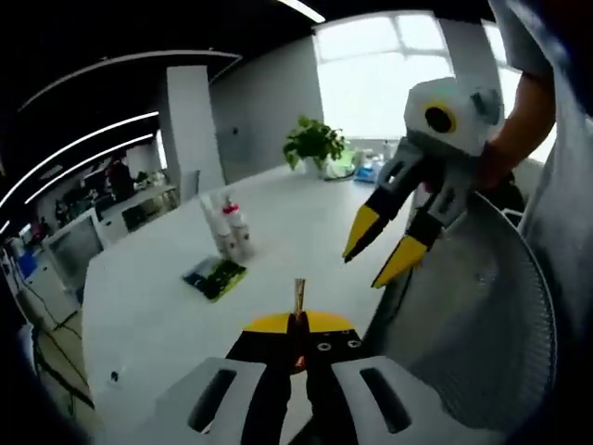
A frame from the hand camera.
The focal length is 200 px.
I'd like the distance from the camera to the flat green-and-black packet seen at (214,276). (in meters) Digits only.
0.414
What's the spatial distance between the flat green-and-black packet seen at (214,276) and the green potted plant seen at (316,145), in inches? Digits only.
37.3
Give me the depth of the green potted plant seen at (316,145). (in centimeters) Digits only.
110.0
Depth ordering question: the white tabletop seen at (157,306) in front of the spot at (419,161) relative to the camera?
no
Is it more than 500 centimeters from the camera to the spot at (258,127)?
no
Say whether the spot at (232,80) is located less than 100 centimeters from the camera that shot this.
no
